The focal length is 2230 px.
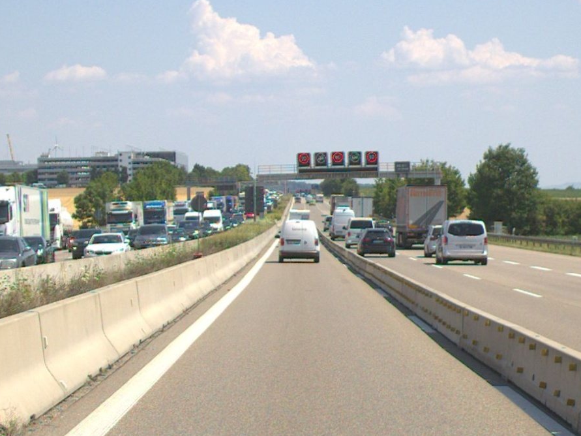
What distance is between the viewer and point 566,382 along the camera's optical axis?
19286 mm

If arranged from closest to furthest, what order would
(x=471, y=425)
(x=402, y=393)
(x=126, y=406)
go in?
(x=471, y=425), (x=126, y=406), (x=402, y=393)

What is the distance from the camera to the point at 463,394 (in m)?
21.1

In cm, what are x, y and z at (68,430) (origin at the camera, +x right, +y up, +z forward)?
(-173, -165, 1745)

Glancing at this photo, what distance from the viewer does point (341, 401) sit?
67.1 ft

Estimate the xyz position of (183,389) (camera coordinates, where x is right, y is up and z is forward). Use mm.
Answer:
(-1040, -1663, 21773)

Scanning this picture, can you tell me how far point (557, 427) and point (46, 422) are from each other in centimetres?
400

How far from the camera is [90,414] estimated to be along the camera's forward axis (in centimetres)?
1908

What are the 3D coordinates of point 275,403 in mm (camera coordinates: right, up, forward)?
(-134, -1637, 19909)

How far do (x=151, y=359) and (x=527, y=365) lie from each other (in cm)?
538

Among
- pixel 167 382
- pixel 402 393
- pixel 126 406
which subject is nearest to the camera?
pixel 126 406

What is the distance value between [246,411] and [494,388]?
390 centimetres

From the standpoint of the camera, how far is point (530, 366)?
73.5ft

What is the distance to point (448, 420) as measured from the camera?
720 inches

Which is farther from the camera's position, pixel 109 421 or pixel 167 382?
pixel 167 382

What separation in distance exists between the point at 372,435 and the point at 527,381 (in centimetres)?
560

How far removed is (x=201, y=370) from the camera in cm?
2482

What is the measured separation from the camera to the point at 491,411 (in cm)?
1903

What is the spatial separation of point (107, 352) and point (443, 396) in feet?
14.1

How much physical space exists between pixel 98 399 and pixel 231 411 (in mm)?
2091

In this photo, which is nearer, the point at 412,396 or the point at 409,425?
the point at 409,425

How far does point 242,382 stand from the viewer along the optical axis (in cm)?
2279

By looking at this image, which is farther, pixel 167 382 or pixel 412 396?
pixel 167 382
